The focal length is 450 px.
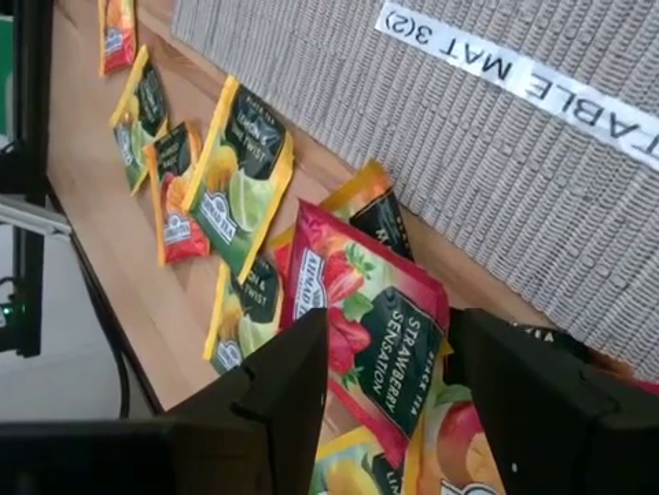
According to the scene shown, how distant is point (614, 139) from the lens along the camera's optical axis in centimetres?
9.7

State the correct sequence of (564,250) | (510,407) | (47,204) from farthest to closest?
(47,204) → (564,250) → (510,407)

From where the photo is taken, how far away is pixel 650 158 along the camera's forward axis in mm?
92

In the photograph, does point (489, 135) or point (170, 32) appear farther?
point (170, 32)

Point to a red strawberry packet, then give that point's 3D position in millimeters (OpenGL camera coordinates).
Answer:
(387,363), at (19, -37, -142)

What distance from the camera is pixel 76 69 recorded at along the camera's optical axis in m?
0.415

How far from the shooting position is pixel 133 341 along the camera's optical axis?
36.2 cm

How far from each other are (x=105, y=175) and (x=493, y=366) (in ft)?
1.226

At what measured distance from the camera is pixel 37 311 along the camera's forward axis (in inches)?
25.21

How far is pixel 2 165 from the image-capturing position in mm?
516

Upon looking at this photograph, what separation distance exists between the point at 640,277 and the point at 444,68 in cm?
7.8

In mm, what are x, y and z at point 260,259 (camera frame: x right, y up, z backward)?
(-31, -5, -210)

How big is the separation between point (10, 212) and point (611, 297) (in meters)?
0.551

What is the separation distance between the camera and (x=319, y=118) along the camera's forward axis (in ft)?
0.570

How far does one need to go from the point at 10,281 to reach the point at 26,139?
0.237 m

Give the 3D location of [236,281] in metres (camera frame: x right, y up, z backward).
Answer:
(-0.046, -0.017, -0.227)

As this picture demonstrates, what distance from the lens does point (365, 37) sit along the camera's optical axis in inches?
5.98
